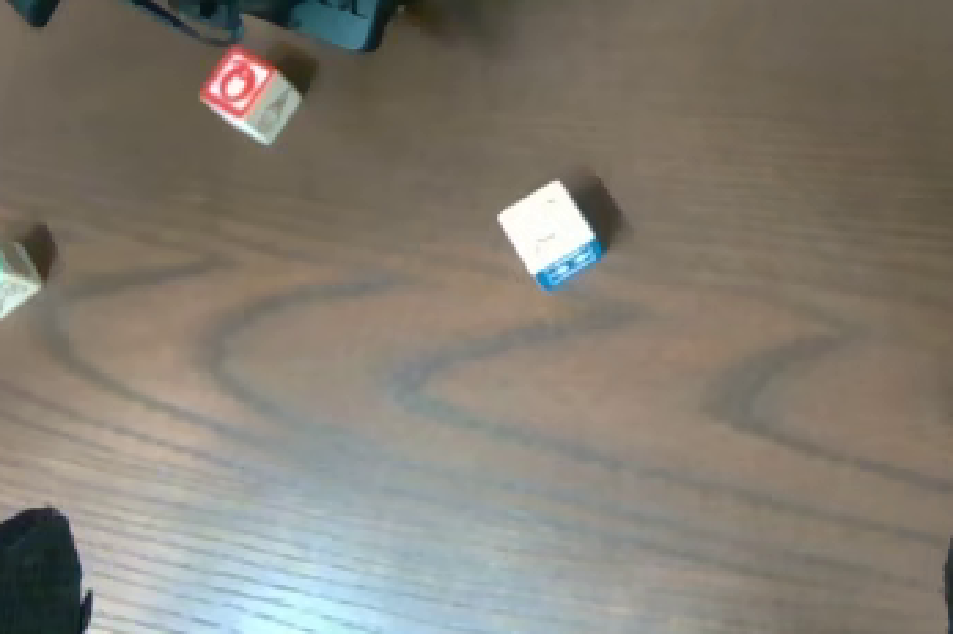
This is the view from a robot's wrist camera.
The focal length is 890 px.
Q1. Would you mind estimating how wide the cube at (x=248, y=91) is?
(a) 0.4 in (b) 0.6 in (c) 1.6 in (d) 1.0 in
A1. (c)

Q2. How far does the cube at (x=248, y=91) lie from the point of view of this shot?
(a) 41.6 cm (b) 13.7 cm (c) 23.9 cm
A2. (a)

